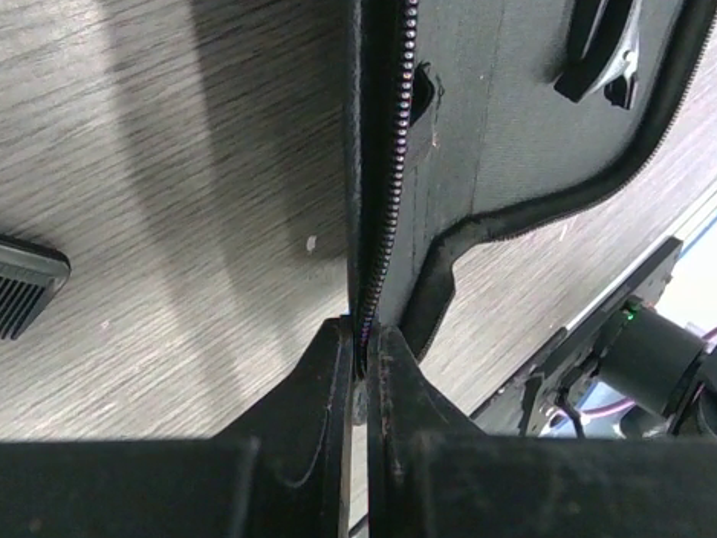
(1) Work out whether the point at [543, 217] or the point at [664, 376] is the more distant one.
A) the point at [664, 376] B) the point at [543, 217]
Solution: A)
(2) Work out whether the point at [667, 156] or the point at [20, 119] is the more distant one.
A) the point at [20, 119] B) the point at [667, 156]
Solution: B)
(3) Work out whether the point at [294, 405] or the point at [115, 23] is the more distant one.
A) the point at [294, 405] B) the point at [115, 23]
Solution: B)
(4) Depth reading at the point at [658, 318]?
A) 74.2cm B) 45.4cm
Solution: B)
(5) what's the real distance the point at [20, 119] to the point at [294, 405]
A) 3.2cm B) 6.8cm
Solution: B)
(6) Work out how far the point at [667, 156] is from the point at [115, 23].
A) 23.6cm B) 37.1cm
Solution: B)
